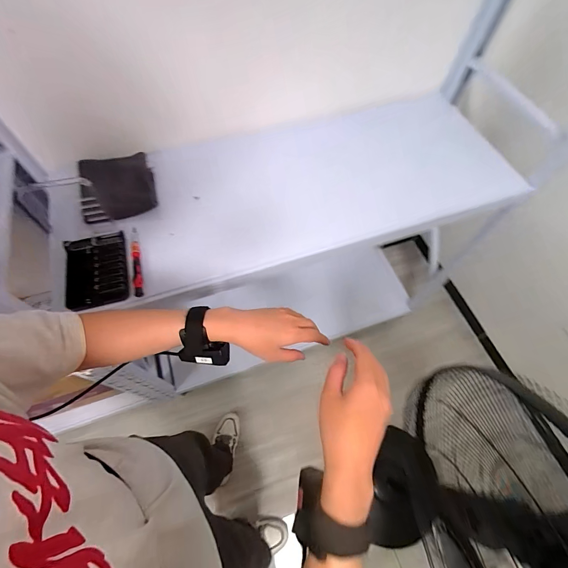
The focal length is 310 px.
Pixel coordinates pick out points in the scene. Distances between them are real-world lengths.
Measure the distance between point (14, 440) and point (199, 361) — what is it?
0.231 metres

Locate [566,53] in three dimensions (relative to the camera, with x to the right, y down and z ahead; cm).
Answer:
(70.8, -57.6, 77.8)

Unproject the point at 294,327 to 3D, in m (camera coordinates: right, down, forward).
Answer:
(0.015, 0.062, 0.447)

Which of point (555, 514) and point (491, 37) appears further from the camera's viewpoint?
point (491, 37)

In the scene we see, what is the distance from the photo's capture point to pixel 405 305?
143.4cm

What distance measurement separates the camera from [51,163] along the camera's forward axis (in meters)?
0.771

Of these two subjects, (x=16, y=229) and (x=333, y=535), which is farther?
(x=16, y=229)

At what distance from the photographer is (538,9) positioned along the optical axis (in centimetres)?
73.7

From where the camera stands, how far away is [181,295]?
2.030 feet

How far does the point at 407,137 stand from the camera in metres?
1.037

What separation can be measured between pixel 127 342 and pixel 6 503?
0.215 m

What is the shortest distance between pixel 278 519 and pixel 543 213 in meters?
1.434

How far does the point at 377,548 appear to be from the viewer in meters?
1.156

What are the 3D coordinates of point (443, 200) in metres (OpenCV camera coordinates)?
(0.578, -0.304, 1.125)

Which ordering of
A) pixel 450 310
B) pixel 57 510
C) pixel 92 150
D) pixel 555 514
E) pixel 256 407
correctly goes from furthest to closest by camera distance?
pixel 450 310 → pixel 256 407 → pixel 92 150 → pixel 555 514 → pixel 57 510

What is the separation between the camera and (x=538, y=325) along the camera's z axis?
120.8cm

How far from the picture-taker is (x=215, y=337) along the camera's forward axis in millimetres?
422

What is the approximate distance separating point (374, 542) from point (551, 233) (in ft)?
4.163

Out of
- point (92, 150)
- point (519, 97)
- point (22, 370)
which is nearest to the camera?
point (22, 370)

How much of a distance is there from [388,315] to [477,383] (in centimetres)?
101.0

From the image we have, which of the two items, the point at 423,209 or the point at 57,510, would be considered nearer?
the point at 57,510

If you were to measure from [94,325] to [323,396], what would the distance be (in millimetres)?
305

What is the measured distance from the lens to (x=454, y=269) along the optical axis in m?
1.244
